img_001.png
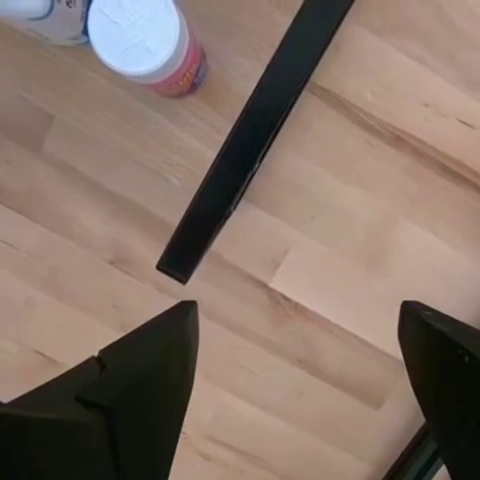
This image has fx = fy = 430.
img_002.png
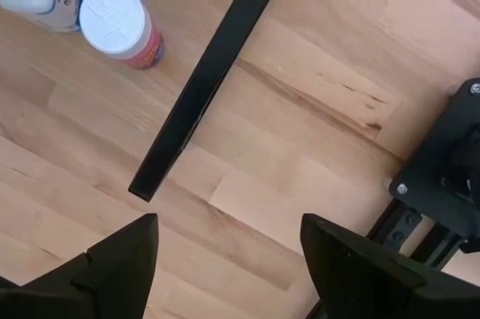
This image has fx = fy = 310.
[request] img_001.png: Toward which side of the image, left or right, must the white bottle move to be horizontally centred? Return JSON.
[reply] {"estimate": "right"}
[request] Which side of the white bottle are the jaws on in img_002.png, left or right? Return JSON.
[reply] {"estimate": "right"}
